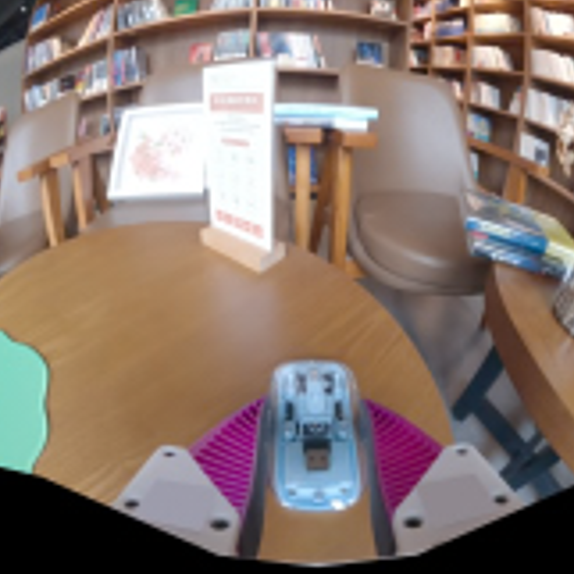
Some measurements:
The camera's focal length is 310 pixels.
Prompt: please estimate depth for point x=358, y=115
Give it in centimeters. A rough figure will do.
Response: Around 56 cm

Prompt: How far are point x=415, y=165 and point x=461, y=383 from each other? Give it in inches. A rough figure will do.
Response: Around 29 in

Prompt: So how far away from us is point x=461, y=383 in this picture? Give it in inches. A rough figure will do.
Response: Around 35 in

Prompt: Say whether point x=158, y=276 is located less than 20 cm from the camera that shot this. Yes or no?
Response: No

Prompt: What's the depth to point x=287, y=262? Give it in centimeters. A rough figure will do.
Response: Around 36 cm

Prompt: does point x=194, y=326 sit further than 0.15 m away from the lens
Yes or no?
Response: Yes

